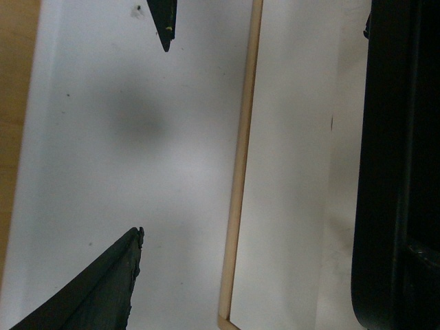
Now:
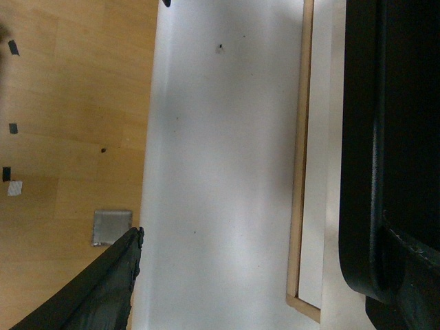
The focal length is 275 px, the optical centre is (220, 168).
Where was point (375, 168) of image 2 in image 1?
moved
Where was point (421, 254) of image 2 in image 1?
on the gripper
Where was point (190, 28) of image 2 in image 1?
out of view
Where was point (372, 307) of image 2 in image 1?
on the gripper
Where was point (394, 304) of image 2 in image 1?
on the gripper
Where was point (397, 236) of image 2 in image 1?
on the gripper
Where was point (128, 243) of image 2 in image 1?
on the gripper
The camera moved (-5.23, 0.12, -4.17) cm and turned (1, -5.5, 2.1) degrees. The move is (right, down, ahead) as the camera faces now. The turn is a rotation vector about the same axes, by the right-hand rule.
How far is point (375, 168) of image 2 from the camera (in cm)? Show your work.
Match in image 1: it moved, so can't triangulate
Estimated depth ≈ 8.6 cm
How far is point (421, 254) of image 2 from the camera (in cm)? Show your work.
Match in image 1: it moves with the camera, so can't triangulate
Estimated depth ≈ 7.5 cm
